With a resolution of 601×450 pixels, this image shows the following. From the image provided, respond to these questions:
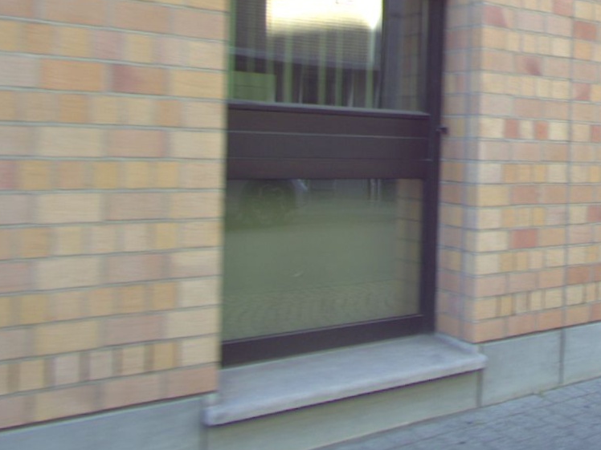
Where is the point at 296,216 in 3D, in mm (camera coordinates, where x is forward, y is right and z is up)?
(4510, -5, 47)

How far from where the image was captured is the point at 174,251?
363cm

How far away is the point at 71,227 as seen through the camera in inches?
135

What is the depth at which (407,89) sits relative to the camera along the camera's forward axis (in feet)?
15.4

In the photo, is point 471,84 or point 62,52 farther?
point 471,84

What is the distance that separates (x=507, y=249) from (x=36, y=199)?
8.24 ft

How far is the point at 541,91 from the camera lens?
457 cm

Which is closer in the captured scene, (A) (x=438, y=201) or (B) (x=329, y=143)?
(B) (x=329, y=143)

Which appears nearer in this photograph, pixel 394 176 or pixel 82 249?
pixel 82 249

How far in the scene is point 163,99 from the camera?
352 cm

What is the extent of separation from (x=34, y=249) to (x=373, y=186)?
203 centimetres

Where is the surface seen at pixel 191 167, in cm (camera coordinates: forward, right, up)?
(362, -45, 25)

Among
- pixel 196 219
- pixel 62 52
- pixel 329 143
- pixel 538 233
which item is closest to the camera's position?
pixel 62 52

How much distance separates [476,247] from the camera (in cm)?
448

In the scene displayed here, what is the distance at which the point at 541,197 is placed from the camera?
467 centimetres

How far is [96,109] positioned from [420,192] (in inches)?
82.8

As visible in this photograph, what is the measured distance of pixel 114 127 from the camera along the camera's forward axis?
345 centimetres

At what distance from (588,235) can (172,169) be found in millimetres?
2689

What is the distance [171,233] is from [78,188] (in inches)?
16.3

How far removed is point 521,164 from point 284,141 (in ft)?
4.58

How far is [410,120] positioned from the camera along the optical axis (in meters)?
4.58

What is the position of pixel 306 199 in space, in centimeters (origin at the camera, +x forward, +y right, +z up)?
(453, 4, 14)

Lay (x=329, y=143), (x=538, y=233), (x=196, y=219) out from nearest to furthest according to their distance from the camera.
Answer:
(x=196, y=219) < (x=329, y=143) < (x=538, y=233)
